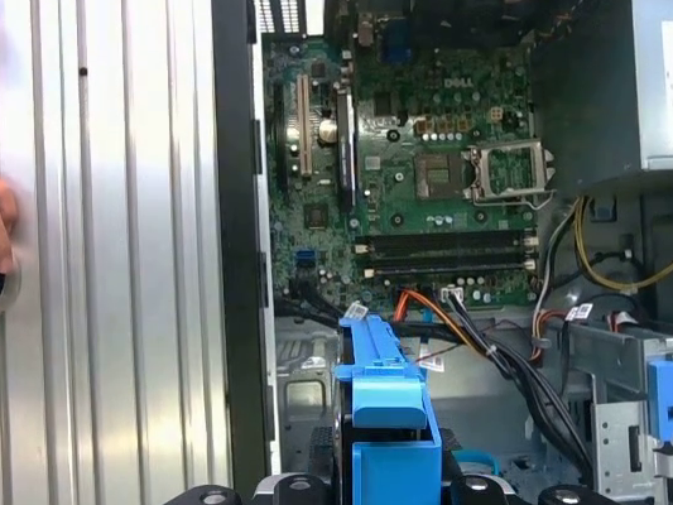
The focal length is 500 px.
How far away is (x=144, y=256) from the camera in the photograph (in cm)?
45.2

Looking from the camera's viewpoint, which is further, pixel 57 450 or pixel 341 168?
pixel 57 450

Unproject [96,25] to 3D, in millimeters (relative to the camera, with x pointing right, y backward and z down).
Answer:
(-218, -460, -207)

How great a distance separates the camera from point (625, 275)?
0.457 meters

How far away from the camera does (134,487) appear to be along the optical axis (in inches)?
17.51

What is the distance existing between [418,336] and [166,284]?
22.9 centimetres

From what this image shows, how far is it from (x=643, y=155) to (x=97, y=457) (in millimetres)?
493

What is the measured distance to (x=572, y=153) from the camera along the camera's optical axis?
0.390 metres

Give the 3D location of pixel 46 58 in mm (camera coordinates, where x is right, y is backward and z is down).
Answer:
(-263, -457, -176)

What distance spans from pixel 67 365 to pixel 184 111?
0.251 metres

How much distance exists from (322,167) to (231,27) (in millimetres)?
172

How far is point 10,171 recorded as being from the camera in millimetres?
452

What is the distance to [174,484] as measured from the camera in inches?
17.57

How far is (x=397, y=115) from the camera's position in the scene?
44.6 cm

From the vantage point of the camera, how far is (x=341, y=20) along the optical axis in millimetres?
400

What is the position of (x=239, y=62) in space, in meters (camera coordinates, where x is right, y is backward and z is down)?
(-0.055, -0.285, -0.107)

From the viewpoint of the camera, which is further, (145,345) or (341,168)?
(145,345)

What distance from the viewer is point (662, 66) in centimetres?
30.9

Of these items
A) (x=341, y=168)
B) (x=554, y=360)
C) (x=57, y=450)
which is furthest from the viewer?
(x=57, y=450)

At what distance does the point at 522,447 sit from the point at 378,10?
40.4 centimetres

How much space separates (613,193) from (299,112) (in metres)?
0.284

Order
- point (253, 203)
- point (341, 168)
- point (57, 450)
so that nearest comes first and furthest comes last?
point (253, 203)
point (341, 168)
point (57, 450)

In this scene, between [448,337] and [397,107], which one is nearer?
[448,337]
